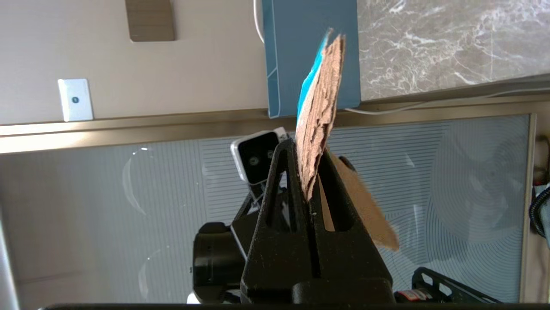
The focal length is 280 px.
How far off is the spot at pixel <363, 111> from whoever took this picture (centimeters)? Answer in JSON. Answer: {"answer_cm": 69.8}
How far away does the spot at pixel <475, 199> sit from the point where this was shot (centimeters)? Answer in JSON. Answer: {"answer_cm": 93.7}
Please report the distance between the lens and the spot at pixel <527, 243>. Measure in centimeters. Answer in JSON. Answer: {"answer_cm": 96.5}
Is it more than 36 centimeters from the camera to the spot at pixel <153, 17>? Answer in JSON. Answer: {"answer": true}
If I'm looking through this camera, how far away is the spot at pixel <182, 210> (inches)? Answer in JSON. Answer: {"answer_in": 28.4}
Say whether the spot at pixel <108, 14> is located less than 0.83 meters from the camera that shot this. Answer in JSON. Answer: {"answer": true}
